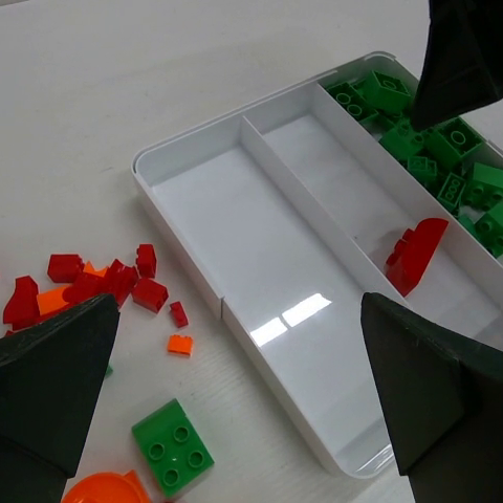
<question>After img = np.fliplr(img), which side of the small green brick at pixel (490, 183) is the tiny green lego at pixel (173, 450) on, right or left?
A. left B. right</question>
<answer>B.</answer>
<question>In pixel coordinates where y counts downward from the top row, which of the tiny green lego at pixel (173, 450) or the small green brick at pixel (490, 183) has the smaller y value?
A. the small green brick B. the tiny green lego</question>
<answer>A.</answer>
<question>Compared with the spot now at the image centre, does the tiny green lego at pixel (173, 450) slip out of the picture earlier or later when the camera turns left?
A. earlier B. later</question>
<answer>B.</answer>
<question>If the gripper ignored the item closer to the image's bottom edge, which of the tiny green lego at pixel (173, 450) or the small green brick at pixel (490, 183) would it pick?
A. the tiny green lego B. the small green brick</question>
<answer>B.</answer>
